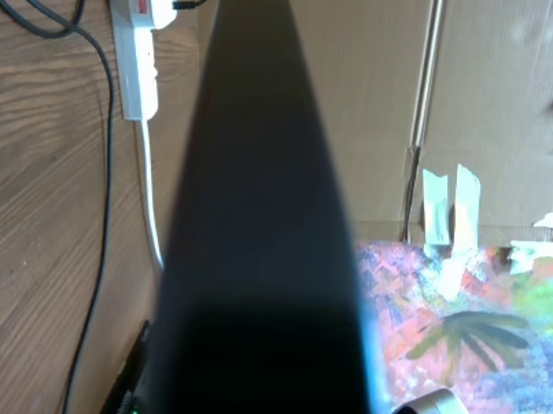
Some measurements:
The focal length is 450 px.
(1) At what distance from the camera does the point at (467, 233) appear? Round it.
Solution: about 96 centimeters
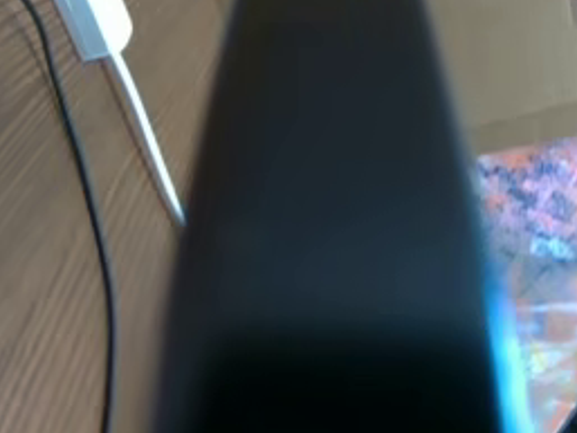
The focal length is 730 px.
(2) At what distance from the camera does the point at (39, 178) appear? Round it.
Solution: about 43 centimeters
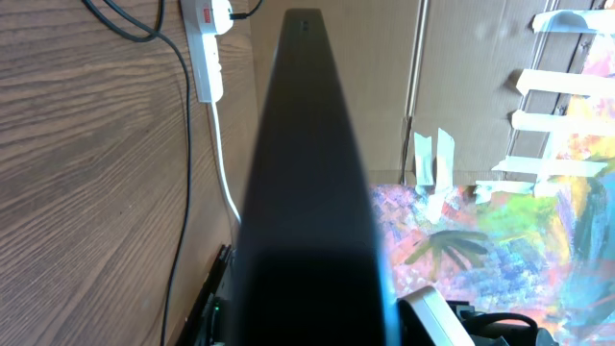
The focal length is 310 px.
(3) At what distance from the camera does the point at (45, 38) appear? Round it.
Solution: about 22 centimeters
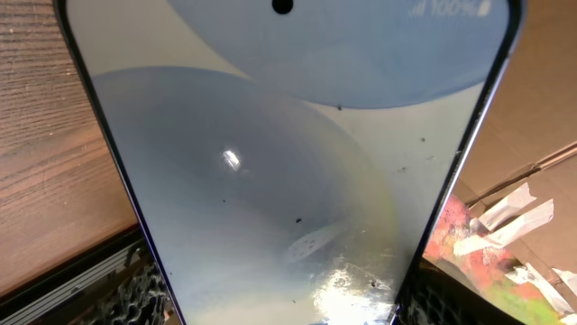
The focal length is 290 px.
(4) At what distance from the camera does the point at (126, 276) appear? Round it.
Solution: about 7 centimeters
